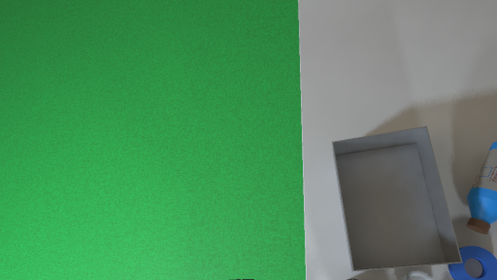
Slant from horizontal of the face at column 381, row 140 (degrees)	90
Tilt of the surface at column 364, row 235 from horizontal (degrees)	0
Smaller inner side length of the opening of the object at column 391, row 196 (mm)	151
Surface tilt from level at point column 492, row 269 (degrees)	1
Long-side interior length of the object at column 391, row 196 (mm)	214
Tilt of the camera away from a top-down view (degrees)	27
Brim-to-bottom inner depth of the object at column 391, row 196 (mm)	76
